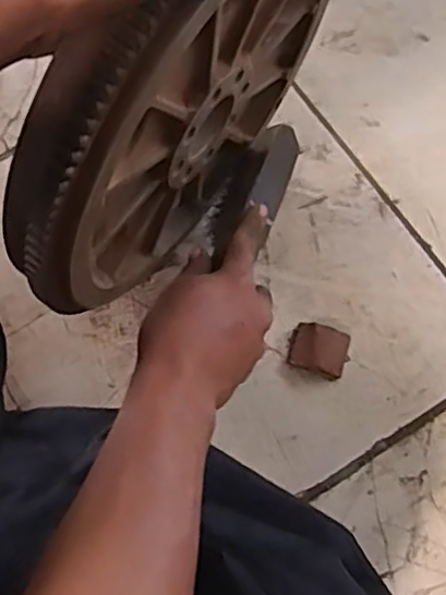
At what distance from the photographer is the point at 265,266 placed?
62.8 centimetres

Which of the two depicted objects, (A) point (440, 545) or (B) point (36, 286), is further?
(A) point (440, 545)

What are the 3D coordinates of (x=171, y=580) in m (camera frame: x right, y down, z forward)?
(-0.025, 0.133, 0.331)

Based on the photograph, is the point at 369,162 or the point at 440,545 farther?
the point at 369,162

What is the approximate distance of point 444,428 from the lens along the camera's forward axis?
596mm

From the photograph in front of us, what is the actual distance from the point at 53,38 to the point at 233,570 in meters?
0.277

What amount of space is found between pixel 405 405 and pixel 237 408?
0.458ft

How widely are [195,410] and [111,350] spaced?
199 mm

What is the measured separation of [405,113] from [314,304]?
217 millimetres

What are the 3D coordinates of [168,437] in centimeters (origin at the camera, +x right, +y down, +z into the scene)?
(-3.0, 7.7, 38.3)

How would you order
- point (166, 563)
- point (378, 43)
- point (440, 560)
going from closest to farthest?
point (166, 563) < point (440, 560) < point (378, 43)

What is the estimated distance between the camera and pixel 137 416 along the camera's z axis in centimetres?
39.3

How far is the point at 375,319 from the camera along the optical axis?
61.8 centimetres

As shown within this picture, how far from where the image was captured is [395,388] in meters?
0.601

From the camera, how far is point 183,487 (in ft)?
1.204

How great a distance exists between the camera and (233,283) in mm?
469

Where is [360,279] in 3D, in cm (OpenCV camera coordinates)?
(12.1, -1.6, 63.1)

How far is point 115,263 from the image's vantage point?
0.496 m

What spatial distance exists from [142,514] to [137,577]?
0.102ft

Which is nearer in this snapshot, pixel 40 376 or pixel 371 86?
pixel 40 376

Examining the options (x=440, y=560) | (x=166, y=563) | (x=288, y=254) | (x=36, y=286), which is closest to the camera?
(x=166, y=563)

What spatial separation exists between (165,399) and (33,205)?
13.2 cm

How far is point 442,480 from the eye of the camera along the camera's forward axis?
1.915ft
